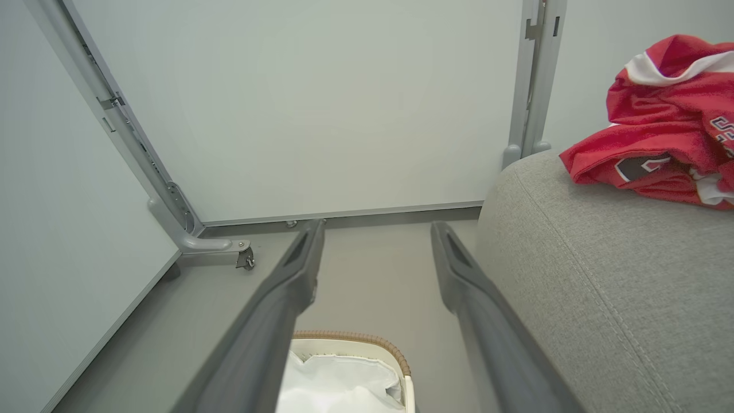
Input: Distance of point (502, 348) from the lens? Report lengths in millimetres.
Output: 62 millimetres
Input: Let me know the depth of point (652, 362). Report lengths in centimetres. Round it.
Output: 18 centimetres
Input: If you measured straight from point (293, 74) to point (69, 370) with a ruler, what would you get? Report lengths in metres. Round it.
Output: 0.79 metres
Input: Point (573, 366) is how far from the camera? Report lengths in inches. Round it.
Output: 9 inches
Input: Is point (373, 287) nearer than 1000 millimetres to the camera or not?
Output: yep
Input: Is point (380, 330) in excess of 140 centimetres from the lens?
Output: nope
